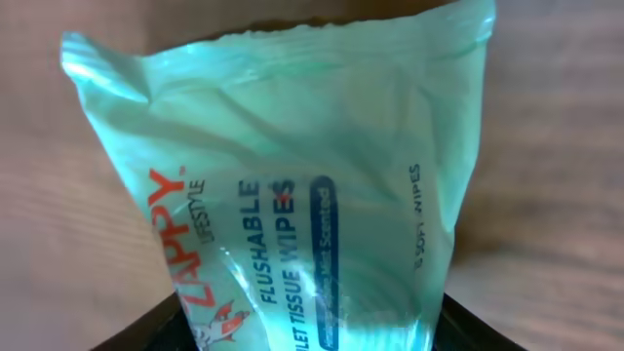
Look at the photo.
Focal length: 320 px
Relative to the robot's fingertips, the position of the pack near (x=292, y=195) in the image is higher.
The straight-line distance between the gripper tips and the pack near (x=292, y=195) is 0.044 metres.
